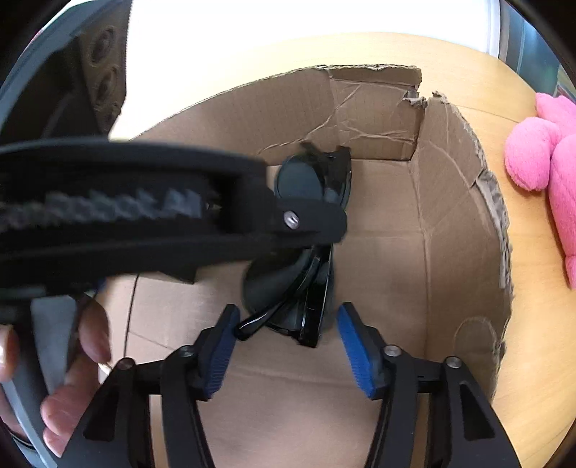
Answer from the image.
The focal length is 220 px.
Question: please estimate depth for the box floor at (381, 252)
In m, please. Leave out the unit.
Answer: 0.131

Question: From this vantage point, how far off is the sunglasses at (306, 273) in m? Leave out the unit.
Answer: 0.107

Question: Which would the camera see as farther away: the spot at (262, 344) or the spot at (195, 350)?
Answer: spot at (262, 344)

Question: quick q: the spot at (374, 196) farther from cam than the spot at (203, 358)?
Answer: yes

